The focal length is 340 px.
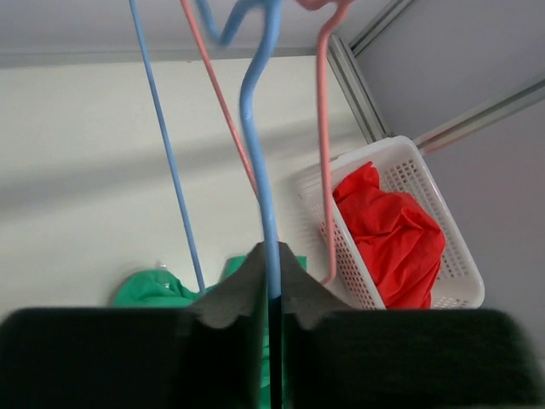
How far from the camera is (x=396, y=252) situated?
0.549m

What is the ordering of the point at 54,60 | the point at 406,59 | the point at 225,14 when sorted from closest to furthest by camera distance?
the point at 54,60 → the point at 225,14 → the point at 406,59

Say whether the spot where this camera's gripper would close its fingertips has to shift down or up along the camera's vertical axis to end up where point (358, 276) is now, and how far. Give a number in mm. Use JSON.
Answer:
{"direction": "down", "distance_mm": 90}

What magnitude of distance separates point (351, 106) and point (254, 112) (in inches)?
10.13

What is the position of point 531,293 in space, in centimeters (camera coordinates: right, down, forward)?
(52.4, 17.0, 67.1)

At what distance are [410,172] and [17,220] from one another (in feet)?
2.120

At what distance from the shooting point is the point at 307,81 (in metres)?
0.713

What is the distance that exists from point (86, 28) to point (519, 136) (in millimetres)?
747

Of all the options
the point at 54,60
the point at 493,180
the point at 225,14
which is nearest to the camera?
the point at 54,60

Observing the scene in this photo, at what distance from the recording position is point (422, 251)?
0.553 metres

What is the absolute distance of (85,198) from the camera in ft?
1.464

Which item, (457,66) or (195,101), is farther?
(457,66)

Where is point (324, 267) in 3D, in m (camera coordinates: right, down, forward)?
(0.089, 0.102, 0.597)

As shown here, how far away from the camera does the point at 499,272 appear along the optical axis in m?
0.709

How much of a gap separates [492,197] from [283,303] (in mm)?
745

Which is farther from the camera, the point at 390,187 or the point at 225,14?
the point at 390,187

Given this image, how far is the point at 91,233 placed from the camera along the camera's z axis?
438 mm

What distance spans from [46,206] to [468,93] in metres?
0.763

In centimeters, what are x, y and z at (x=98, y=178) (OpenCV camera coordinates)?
(-24.4, -4.3, 46.1)

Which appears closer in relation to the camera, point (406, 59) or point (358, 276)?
point (358, 276)

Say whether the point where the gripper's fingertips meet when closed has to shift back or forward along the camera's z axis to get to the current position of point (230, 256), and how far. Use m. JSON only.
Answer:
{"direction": "forward", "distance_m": 0.370}

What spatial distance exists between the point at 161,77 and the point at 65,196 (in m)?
0.248

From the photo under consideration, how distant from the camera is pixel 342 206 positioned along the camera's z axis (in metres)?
0.609

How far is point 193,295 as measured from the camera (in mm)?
472

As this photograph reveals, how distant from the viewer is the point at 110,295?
42.8cm

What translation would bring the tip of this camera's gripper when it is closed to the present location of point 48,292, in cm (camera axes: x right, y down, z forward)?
(-27.0, 8.3, 24.9)

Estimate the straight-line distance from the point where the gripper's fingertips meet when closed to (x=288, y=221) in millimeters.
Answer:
440
